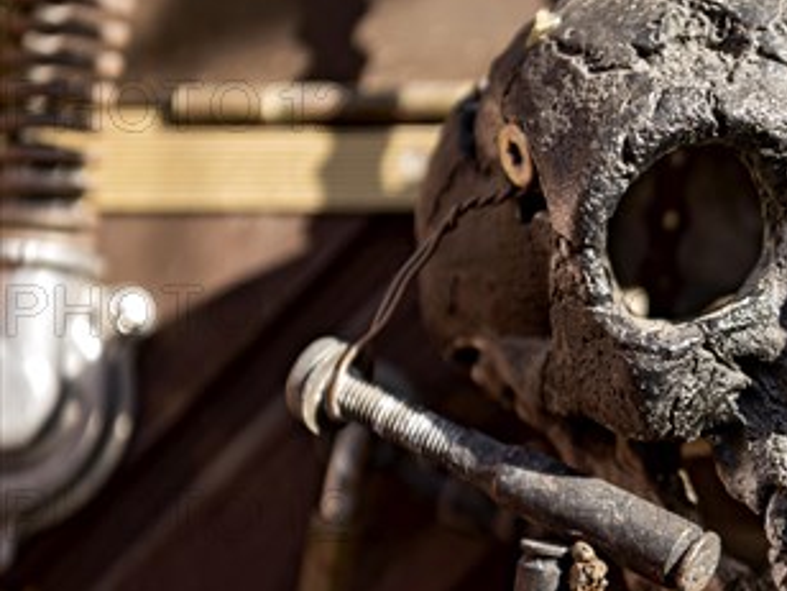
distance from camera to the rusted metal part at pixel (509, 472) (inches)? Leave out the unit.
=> 29.1
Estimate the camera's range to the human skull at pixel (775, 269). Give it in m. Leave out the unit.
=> 0.732
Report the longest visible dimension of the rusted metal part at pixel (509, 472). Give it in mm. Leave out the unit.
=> 114
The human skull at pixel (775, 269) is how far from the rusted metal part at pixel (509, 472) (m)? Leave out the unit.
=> 0.082
